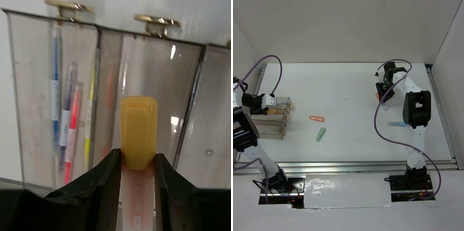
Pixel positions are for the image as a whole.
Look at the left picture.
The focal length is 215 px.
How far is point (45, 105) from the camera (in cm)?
25.9
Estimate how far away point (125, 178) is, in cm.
14.9
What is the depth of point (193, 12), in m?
0.20
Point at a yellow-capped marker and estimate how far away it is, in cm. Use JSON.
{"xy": [138, 127], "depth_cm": 13.4}
